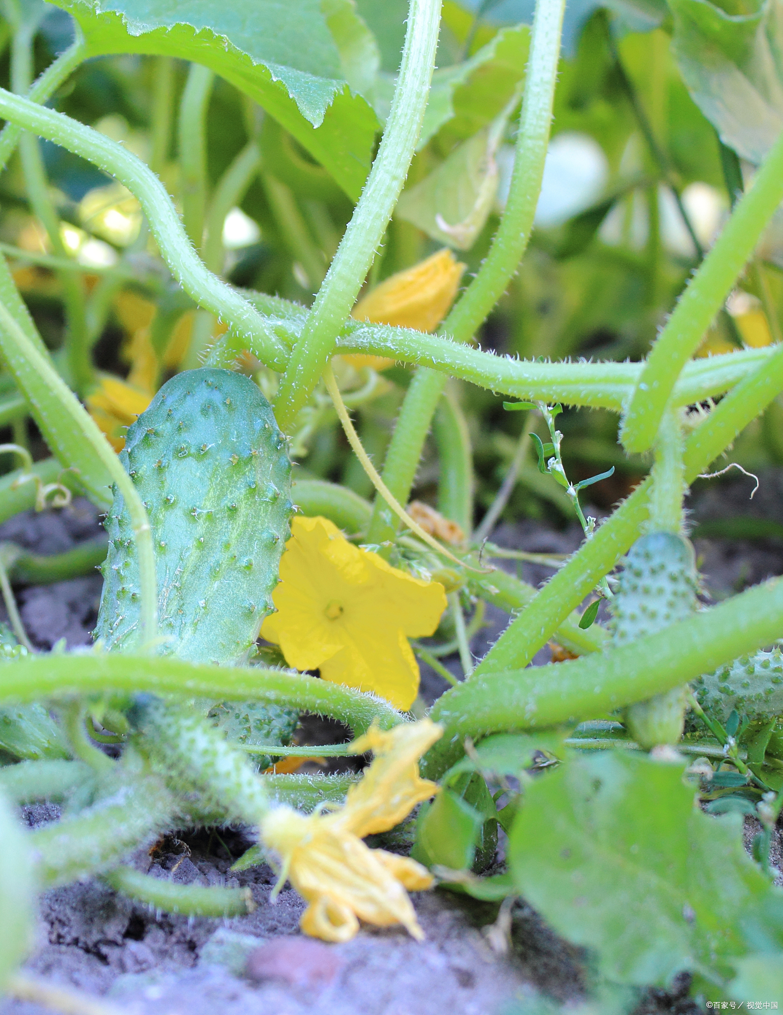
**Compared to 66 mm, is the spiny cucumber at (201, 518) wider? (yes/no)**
no

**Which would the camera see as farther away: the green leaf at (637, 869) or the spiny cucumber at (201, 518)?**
My answer is the spiny cucumber.

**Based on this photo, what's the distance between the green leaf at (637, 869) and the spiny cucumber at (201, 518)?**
About 152 mm.

